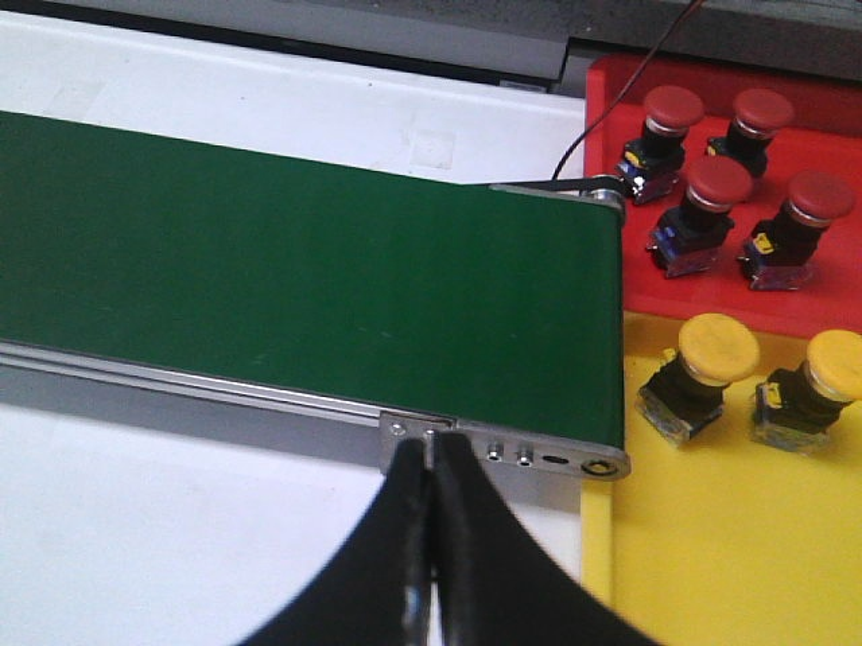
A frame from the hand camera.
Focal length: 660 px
To put the yellow tray at (x=725, y=541) at the image centre by sliding the object itself, should it move left or right?
Answer:
left
If each half of the frame held a separate inventory, which half's inventory, left or right, would contain the yellow tray at (x=725, y=541)?
Answer:
right
